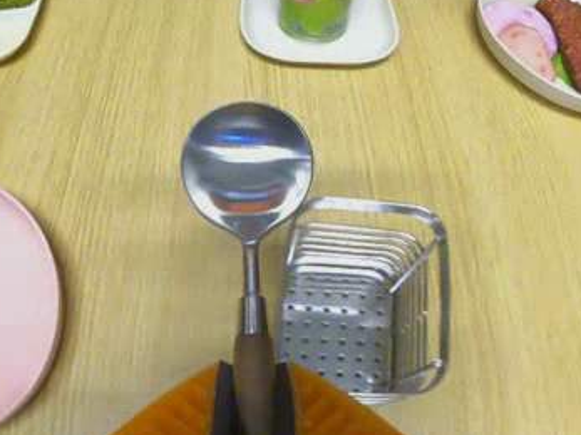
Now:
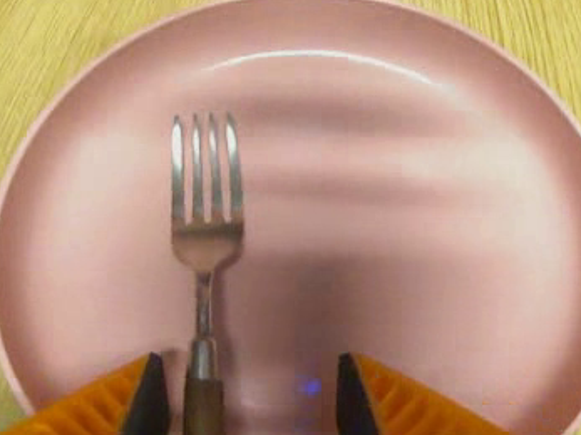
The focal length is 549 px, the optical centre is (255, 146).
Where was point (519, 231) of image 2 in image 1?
[30, 311]
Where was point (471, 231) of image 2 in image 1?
[5, 311]
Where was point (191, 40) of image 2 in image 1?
out of view
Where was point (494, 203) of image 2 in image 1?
[19, 295]
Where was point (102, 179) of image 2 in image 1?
out of view
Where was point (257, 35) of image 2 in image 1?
out of view
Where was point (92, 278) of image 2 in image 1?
out of view
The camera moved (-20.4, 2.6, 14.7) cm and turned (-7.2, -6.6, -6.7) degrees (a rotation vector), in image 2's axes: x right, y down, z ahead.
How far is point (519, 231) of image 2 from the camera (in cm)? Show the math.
In image 1: (30, 311)
Lens distortion: too large to triangulate
Depth by eye ≈ 17.8 cm
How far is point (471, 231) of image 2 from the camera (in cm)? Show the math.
In image 1: (5, 311)
Lens distortion: too large to triangulate
Depth by eye ≈ 18.1 cm
